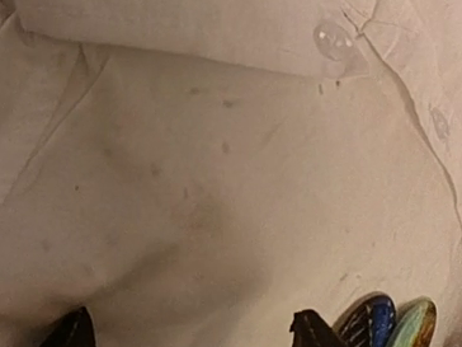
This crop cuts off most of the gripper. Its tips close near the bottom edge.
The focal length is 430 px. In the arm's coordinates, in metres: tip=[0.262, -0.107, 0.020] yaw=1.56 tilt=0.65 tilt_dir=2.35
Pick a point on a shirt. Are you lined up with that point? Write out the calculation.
Shirt: at (235, 120)
Where the gripper would land if lowered straight down: (169, 312)
Error right in the picture ~ 0.021 m
Error up in the picture ~ 0.050 m
Picture right, in the arm's axes = (cos(yaw), sin(yaw)) = (cos(1.56), sin(1.56)) = (0.011, 1.000)
Picture up, in the arm's axes = (-sin(yaw), cos(yaw)) = (-1.000, 0.011)
Move = error right * picture right + error up * picture up = 0.021 * (0.011, 1.000) + 0.050 * (-1.000, 0.011) = (-0.050, 0.022) m
Target = tip + move = (0.262, -0.107) + (-0.050, 0.022) = (0.212, -0.085) m
Length of the move = sqrt((-0.050)**2 + 0.022**2) = 0.055 m
Lined up (within 0.02 m)? 0.055 >= 0.02, so no
